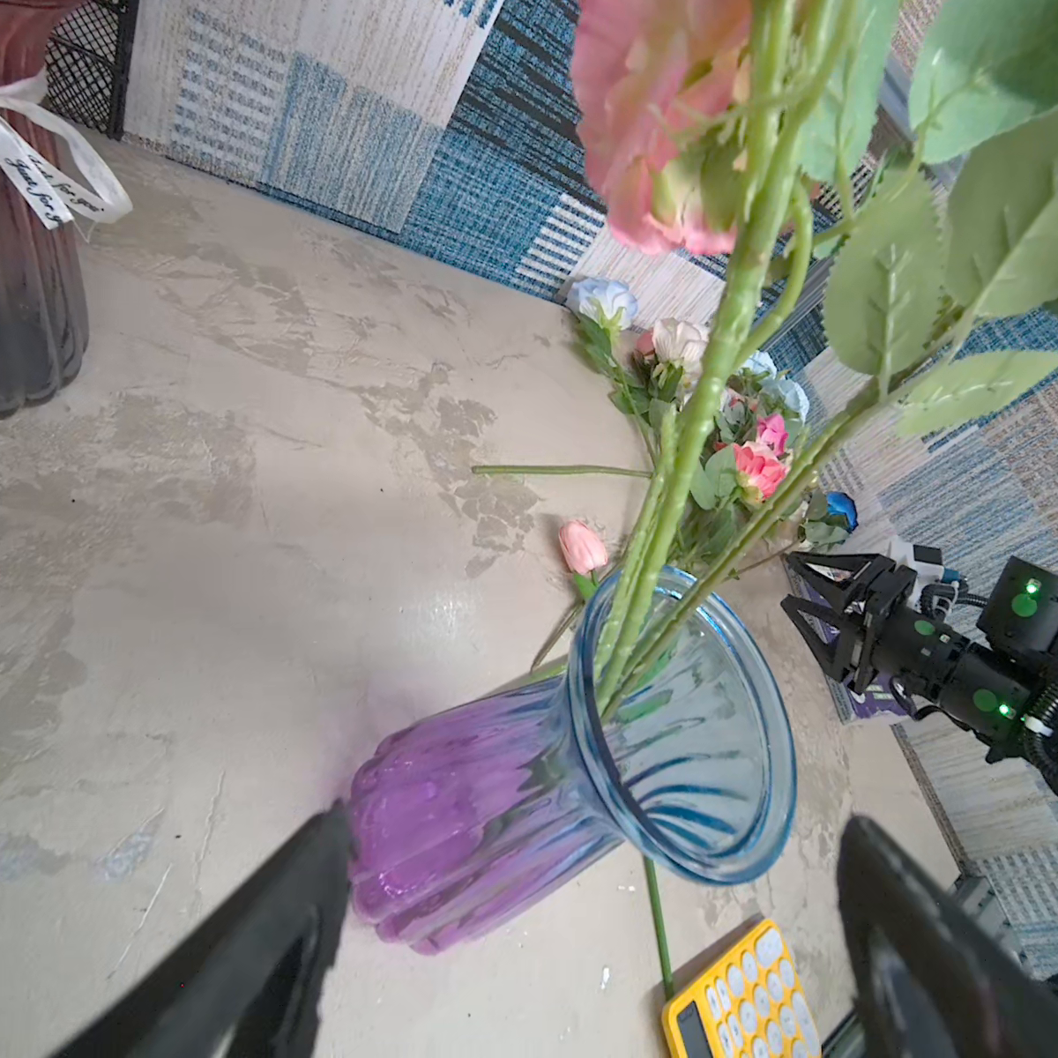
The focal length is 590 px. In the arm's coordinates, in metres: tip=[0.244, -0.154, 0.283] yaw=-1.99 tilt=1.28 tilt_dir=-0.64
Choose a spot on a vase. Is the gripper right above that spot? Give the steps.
Vase: pixel (490, 799)
Where the gripper would land: (215, 1010)
Error right in the image: about 0.049 m
Error up in the image: about 0.052 m
Image right, in the arm's axes = (cos(yaw), sin(yaw)) = (cos(-1.99), sin(-1.99)) = (-0.407, -0.913)
Image up, in the arm's axes = (-sin(yaw), cos(yaw)) = (0.913, -0.407)
Move = error right * image right + error up * image up = 0.049 * (-0.407, -0.913) + 0.052 * (0.913, -0.407) = (0.028, -0.066) m
New position = tip + move = (0.244, -0.154) + (0.028, -0.066) = (0.272, -0.220) m
Length of the move = sqrt(0.028^2 + (-0.066)^2) = 0.072 m
Lined up (within 0.02 m)? 0.072 >= 0.02, so no
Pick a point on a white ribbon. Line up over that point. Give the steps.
White ribbon: pixel (43, 182)
Where the gripper would land: (215, 1010)
Error right in the image: about -0.178 m
Error up in the image: about 0.214 m
Image right, in the arm's axes = (cos(yaw), sin(yaw)) = (cos(-1.99), sin(-1.99)) = (-0.407, -0.913)
Image up, in the arm's axes = (-sin(yaw), cos(yaw)) = (0.913, -0.407)
Move = error right * image right + error up * image up = -0.178 * (-0.407, -0.913) + 0.214 * (0.913, -0.407) = (0.268, 0.075) m
New position = tip + move = (0.244, -0.154) + (0.268, 0.075) = (0.512, -0.079) m
Length of the move = sqrt(0.268^2 + 0.075^2) = 0.278 m
Lined up before the move (within 0.02 m)? 0.278 >= 0.02, so no
